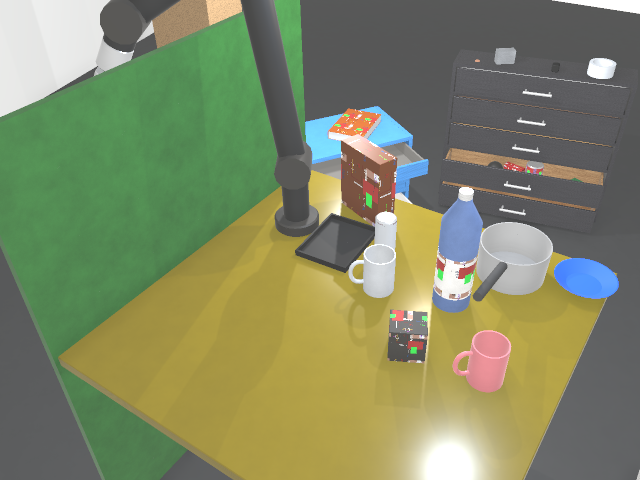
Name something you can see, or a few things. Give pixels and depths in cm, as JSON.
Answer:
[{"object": "box", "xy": [407, 336], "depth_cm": 128.5}, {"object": "pot", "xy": [513, 250], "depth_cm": 160.8}]

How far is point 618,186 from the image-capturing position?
10.087ft

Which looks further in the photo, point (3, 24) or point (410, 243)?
point (3, 24)

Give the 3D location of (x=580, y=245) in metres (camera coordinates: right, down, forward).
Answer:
(1.142, 0.024, 2.715)

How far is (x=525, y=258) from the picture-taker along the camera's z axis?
5.220 ft

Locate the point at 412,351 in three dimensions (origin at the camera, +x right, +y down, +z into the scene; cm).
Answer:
(19.6, 23.6, 131.0)

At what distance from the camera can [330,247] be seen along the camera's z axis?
1.648m

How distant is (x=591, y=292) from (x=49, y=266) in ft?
4.022

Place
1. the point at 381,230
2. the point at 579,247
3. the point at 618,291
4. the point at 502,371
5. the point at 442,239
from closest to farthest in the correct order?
the point at 502,371
the point at 442,239
the point at 381,230
the point at 618,291
the point at 579,247

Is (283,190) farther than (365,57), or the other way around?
(365,57)

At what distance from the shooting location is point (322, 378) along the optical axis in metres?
1.304

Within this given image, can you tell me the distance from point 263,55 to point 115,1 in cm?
33.4

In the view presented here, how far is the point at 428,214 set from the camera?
176.0 centimetres

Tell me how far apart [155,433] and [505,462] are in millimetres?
1044

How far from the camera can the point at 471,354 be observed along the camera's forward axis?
1.235 meters

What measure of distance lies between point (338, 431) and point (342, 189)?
30.68 inches

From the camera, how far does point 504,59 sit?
102.98 inches

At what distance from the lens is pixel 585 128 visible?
2.597m
